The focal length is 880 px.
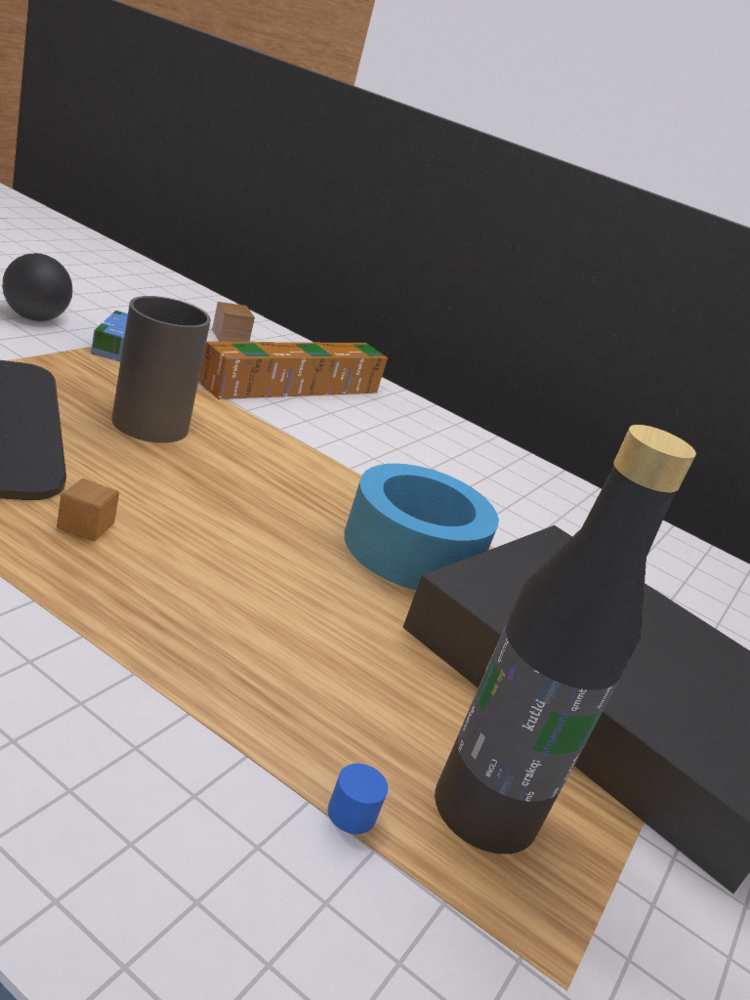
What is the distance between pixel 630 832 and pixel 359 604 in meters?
0.23

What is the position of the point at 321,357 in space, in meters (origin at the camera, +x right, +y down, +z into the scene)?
(-0.055, -0.147, 0.914)

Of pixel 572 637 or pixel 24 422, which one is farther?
pixel 24 422

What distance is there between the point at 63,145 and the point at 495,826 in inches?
53.30

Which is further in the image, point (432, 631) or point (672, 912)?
point (432, 631)

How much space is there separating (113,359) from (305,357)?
7.42 inches

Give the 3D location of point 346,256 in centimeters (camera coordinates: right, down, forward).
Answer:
(-3.9, -33.2, 120.4)

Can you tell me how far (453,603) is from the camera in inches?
22.81

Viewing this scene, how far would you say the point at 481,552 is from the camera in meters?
0.67

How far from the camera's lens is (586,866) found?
47.2cm

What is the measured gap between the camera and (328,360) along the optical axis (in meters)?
0.92

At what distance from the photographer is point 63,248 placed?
113.1cm

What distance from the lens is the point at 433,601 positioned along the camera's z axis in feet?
1.94

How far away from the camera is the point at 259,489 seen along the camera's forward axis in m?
0.73

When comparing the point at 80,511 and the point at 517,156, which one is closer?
the point at 80,511

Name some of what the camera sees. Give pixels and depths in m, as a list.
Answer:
- block (232, 322): 0.990 m

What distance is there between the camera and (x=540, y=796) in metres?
0.45

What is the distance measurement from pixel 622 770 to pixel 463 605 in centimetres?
13.7
